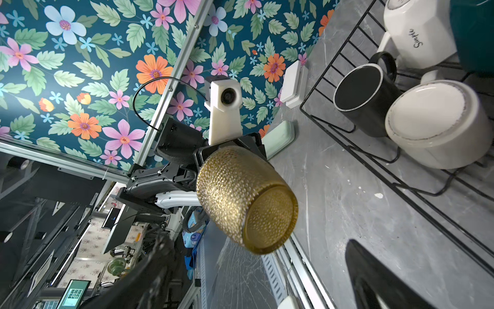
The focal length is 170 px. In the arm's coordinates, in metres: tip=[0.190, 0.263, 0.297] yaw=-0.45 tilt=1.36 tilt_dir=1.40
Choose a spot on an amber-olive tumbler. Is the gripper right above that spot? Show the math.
Amber-olive tumbler: pixel (240, 198)
Going straight down, the gripper lands at: (433, 288)
Error right in the picture ≈ -0.009 m
Error up in the picture ≈ 0.030 m
Picture right, in the arm's axes = (cos(yaw), sin(yaw)) = (cos(-0.45), sin(-0.45)) = (0.900, -0.435)
Picture up, in the arm's axes = (-sin(yaw), cos(yaw)) = (0.435, 0.900)
Move = error right × picture right + error up × picture up = -0.009 × (0.900, -0.435) + 0.030 × (0.435, 0.900) = (0.005, 0.031) m
Goal = tip + move = (0.190, 0.263) + (0.005, 0.031) = (0.195, 0.294) m
Distance to move = √(0.005² + 0.031²) = 0.031 m
Lined up (within 0.02 m)? 0.031 ≥ 0.02, so no
